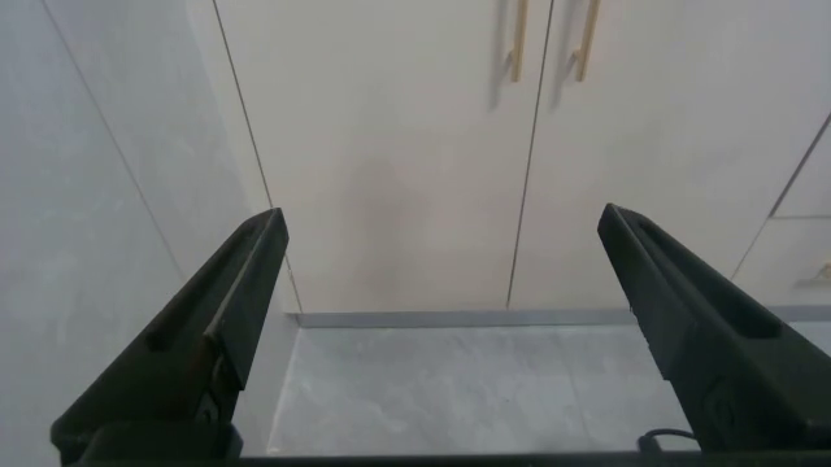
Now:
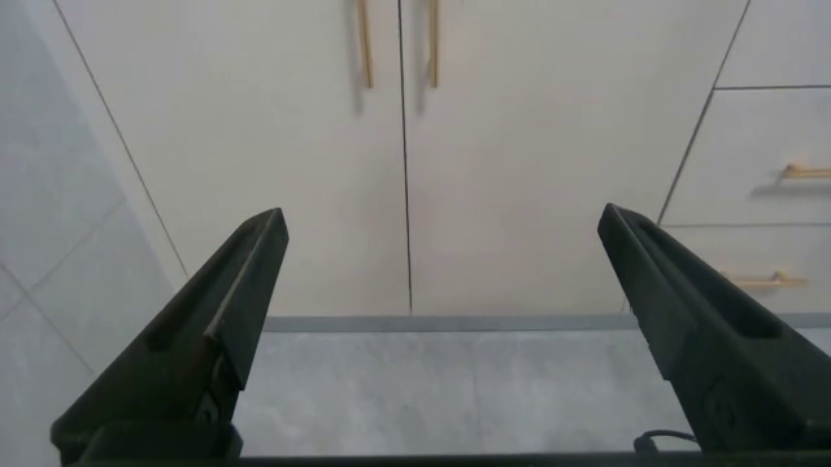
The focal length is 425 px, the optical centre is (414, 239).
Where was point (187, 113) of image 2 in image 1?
[325, 109]
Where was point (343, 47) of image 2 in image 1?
[494, 42]
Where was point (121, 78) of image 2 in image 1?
[266, 75]
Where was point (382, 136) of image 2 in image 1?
[514, 131]
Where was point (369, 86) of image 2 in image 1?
[514, 80]
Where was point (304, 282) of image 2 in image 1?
[407, 278]
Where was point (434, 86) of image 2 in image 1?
[579, 79]
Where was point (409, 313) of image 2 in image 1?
[505, 307]
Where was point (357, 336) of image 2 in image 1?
[442, 332]
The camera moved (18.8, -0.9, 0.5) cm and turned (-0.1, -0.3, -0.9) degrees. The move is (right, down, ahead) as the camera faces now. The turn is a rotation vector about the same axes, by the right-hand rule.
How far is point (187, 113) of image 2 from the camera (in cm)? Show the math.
In image 1: (325, 109)
Lens distortion: small
Corrected for the turn = (325, 109) rotated by (0.1, 0.3, 0.9) degrees = (329, 107)
Parallax in x = 329 − 187 = 142 px
Pixels from centre = 329 − 414 = -85 px
Depth = (focal length × move right − pixels from centre × move ahead) / parallax = (425 × 18.8 − (-85) × 0.5) / 142 = (7990 − (-42.5)) / 142 = 8032.5 / 142 = 56.6 cm
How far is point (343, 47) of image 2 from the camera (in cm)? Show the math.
In image 1: (494, 42)
Lens distortion: small
Corrected for the turn = (494, 42) rotated by (0.1, 0.3, 0.9) degrees = (499, 42)
Parallax in x = 499 − 343 = 156 px
Pixels from centre = 499 − 414 = 85 px
Depth = (focal length × move right − pixels from centre × move ahead) / parallax = (425 × 18.8 − 85 × 0.5) / 156 = (7990 − 42.5) / 156 = 7947.5 / 156 = 50.9 cm
